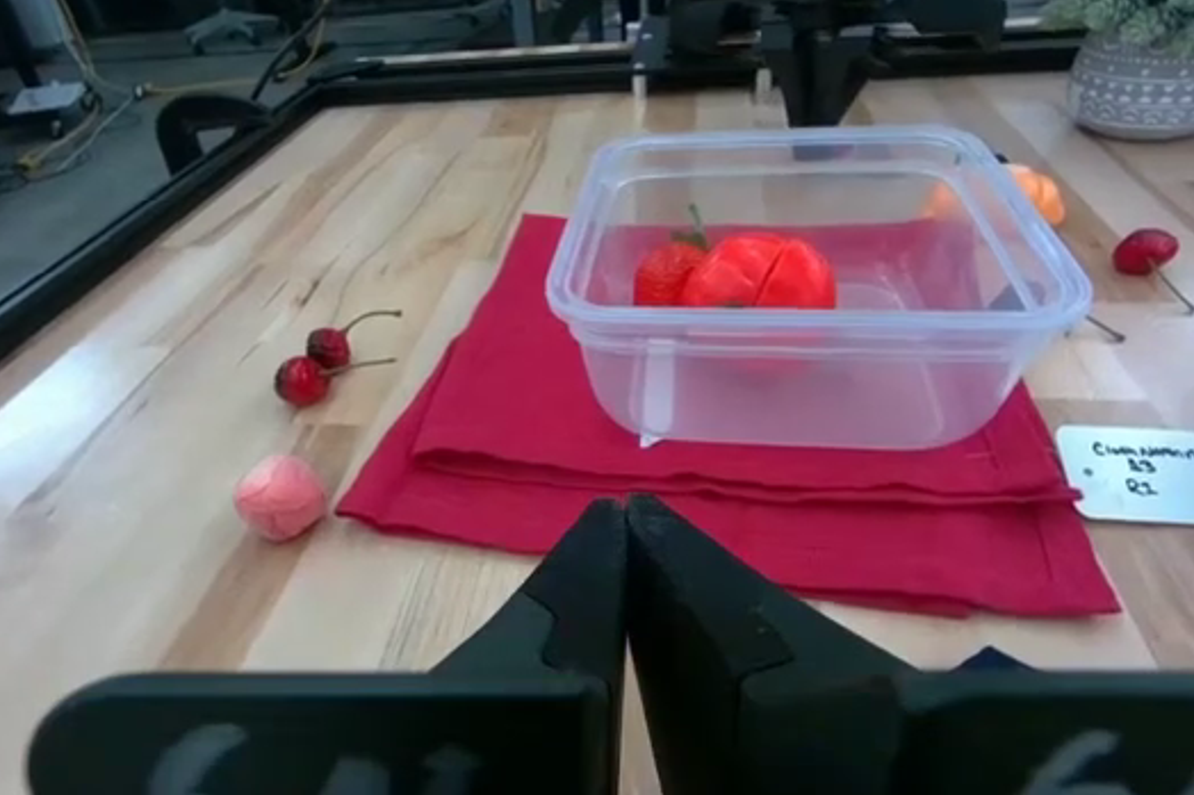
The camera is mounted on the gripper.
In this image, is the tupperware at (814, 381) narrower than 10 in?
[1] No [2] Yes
2

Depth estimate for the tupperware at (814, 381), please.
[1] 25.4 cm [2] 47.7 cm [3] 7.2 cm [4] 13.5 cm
1

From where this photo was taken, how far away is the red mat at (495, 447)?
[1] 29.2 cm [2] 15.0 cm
1

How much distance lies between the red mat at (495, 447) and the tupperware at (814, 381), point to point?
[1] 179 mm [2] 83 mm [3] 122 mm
3

